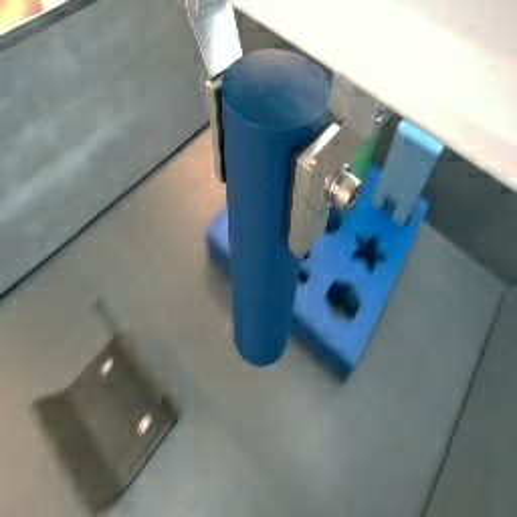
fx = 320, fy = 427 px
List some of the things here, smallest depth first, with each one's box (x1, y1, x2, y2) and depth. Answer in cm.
1. metal bracket: [289, 75, 392, 256], 11.0 cm
2. metal bracket: [34, 335, 178, 511], 36.1 cm
3. light blue block: [374, 121, 444, 224], 37.3 cm
4. blue shape sorter board: [206, 166, 428, 378], 40.0 cm
5. green block: [351, 133, 378, 180], 42.3 cm

